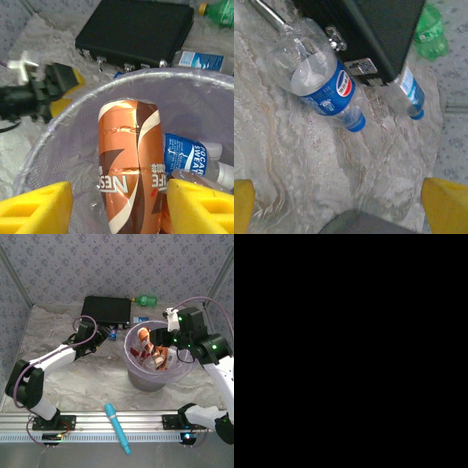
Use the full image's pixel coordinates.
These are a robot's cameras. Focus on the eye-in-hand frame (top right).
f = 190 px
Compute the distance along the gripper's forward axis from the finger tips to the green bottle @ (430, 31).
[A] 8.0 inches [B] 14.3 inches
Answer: B
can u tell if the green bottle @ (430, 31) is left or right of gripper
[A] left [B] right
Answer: B
